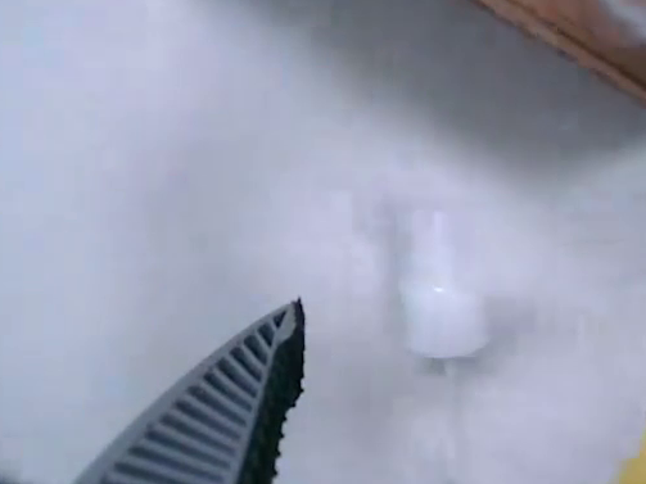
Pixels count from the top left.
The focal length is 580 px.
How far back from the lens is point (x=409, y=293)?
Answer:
roughly 6 inches
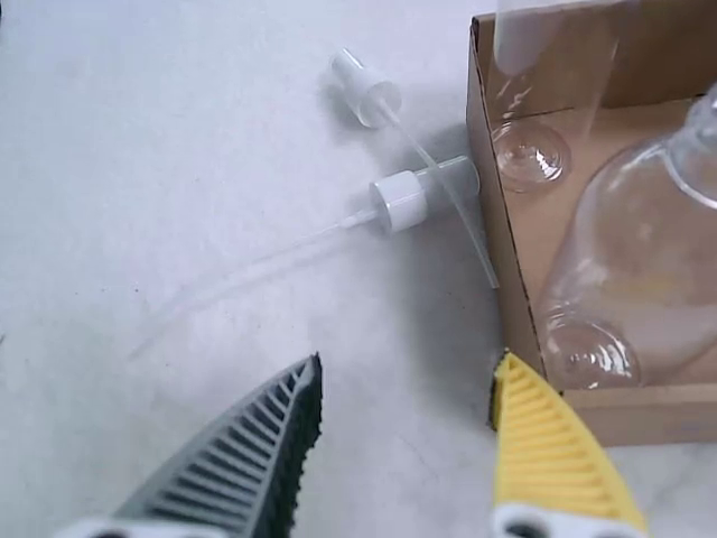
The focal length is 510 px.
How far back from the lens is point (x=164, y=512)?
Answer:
roughly 3 inches
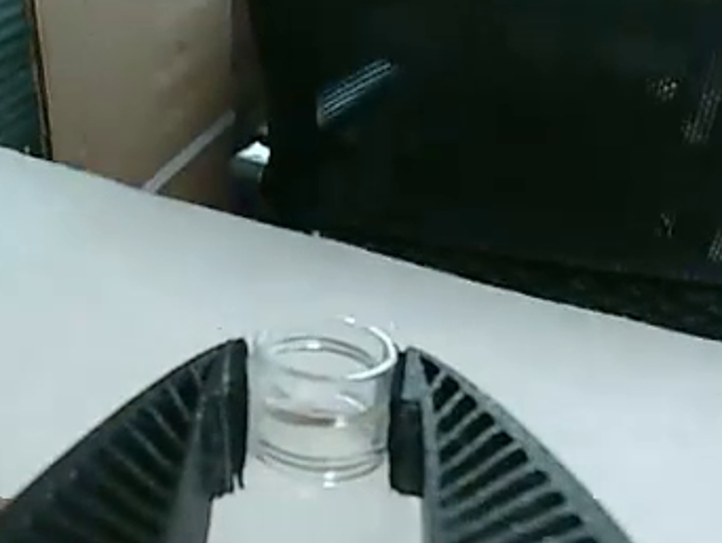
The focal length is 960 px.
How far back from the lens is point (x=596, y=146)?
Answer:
roughly 23 inches
